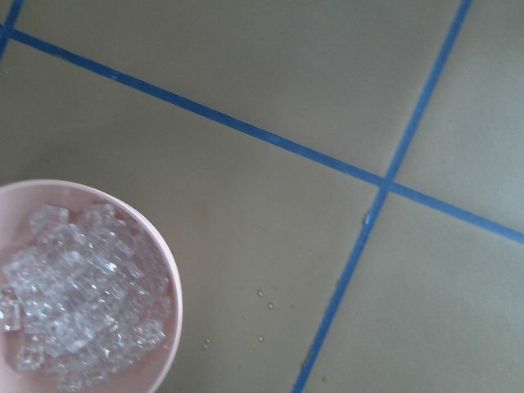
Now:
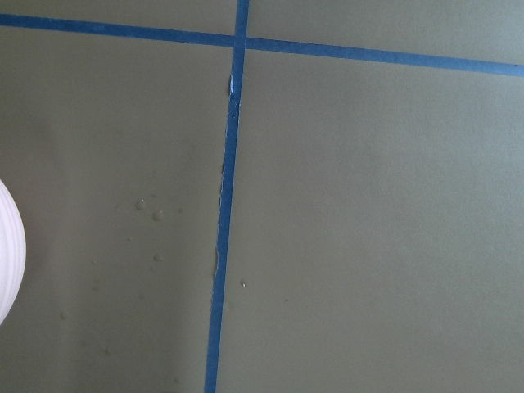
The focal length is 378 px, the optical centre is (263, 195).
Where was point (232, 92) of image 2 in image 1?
[366, 224]
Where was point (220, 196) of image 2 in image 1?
[328, 304]
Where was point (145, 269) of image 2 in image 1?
[249, 344]
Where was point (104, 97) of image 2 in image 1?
[260, 196]
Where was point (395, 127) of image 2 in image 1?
[490, 292]
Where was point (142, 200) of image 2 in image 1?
[265, 288]
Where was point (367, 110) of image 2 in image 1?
[472, 272]
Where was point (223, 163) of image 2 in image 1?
[339, 279]
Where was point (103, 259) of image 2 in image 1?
[218, 326]
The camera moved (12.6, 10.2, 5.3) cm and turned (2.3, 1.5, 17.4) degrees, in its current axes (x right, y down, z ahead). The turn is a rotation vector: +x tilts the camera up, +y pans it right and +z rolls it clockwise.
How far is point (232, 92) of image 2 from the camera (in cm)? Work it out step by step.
In image 1: (366, 224)
Lens distortion: small
Without the rotation = (366, 224) rotated by (-2.3, -1.5, -17.4) degrees = (362, 208)
Parallax in x = 362 - 232 = 130 px
Pixels from centre = 362 - 263 = 99 px
Depth = (focal length * move right - pixels from centre * move ahead) / parallax = (378 * 12.6 - 99 * 5.3) / 130 = (4762.8 - 524.7) / 130 = 4238.1 / 130 = 32.6 cm
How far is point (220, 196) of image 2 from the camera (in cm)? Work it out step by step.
In image 1: (328, 304)
Lens distortion: small
Without the rotation = (328, 304) rotated by (-2.3, -1.5, -17.4) degrees = (351, 297)
Parallax in x = 351 - 220 = 131 px
Pixels from centre = 351 - 263 = 88 px
Depth = (focal length * move right - pixels from centre * move ahead) / parallax = (378 * 12.6 - 88 * 5.3) / 131 = (4762.8 - 466.4) / 131 = 4296.4 / 131 = 32.8 cm
